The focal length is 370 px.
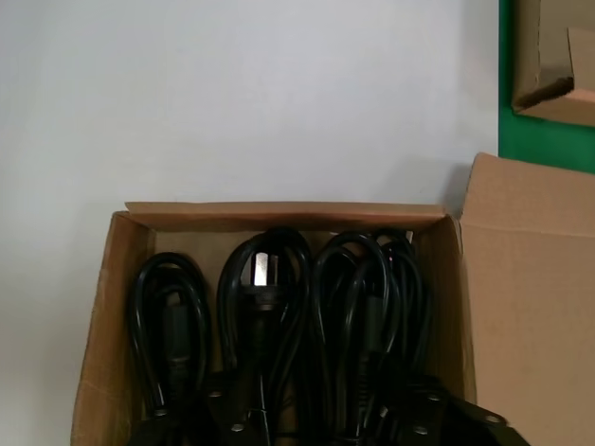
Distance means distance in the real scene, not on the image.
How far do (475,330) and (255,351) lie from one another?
13.8 centimetres

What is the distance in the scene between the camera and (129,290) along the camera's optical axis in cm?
21.1

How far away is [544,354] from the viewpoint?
9.49 inches

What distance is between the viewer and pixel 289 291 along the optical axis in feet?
0.691

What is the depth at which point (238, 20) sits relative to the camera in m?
0.273

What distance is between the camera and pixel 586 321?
0.252 metres

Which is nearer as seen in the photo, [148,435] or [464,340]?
[148,435]

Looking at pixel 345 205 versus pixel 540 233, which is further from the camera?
pixel 540 233

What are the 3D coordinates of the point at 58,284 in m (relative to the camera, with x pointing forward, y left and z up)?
(0.233, 0.151, -0.039)

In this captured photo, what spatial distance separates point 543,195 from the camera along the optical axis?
253 millimetres

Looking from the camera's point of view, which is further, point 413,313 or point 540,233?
point 540,233

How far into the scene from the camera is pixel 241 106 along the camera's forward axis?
0.263 metres

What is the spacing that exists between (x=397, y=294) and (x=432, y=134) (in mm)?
133

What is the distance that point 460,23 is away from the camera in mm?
294

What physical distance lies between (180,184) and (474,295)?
20.5cm

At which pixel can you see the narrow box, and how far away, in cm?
(100,309), 18.7 cm

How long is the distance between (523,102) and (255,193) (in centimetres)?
21.3

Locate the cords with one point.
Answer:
(280,319)

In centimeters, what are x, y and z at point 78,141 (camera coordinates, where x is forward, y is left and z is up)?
(25.0, 14.8, 5.5)
